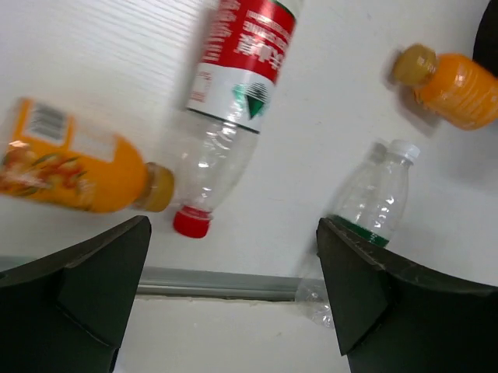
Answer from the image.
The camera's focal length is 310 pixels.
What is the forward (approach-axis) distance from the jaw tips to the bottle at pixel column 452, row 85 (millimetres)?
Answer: 211
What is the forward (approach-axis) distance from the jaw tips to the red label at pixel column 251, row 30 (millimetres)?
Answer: 137
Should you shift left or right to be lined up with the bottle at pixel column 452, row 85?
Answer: right
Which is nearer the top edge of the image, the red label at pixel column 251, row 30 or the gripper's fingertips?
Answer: the red label at pixel column 251, row 30
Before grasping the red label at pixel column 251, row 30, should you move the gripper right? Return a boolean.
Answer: true
